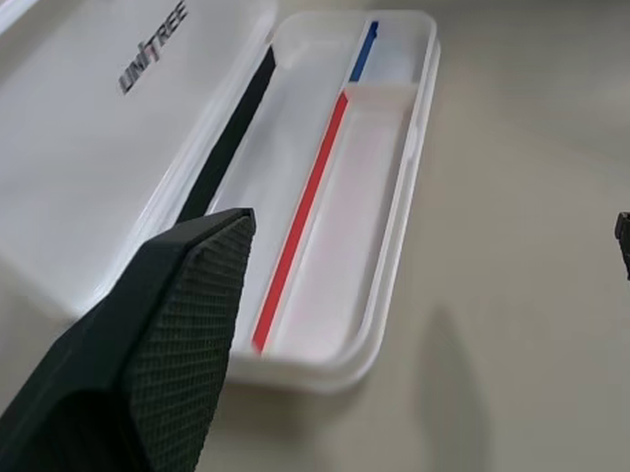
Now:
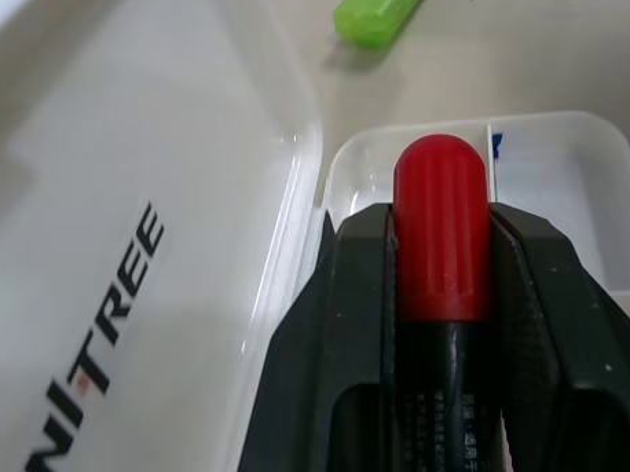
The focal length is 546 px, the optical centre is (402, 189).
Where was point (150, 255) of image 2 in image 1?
[180, 20]
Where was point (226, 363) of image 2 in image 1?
[206, 91]
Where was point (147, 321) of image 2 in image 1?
[177, 46]
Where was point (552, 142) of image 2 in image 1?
[406, 30]
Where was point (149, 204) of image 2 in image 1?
[182, 0]
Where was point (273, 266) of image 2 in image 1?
[237, 64]
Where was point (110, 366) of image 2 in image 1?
[159, 53]
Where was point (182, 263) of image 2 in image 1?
[192, 34]
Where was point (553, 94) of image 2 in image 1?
[423, 11]
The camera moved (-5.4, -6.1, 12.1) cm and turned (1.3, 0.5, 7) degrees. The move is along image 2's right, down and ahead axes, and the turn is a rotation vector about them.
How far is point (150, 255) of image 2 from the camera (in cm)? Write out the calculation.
Same point in image 1: (180, 20)
Lens distortion: small
Without the rotation = (180, 20) rotated by (-1.3, -0.5, -7) degrees = (158, 61)
Parallax in y = 61 - 255 = -194 px
Pixels from centre = 61 - 189 = -128 px
Depth = (focal length × move down - pixels from centre × move ahead) / parallax = (546 × (-6.1) - (-128) × 12.1) / (-194) = (-3330.6 - (-1548.8)) / (-194) = -1781.8 / (-194) = 9.2 cm
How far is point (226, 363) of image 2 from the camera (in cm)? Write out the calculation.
Same point in image 1: (206, 91)
Lens distortion: small
Without the rotation = (206, 91) rotated by (-1.3, -0.5, -7) degrees = (192, 128)
Parallax in y = 128 - 363 = -235 px
Pixels from centre = 128 - 189 = -61 px
Depth = (focal length × move down - pixels from centre × move ahead) / parallax = (546 × (-6.1) - (-61) × 12.1) / (-235) = (-3330.6 - (-738.1)) / (-235) = -2592.5 / (-235) = 11.0 cm
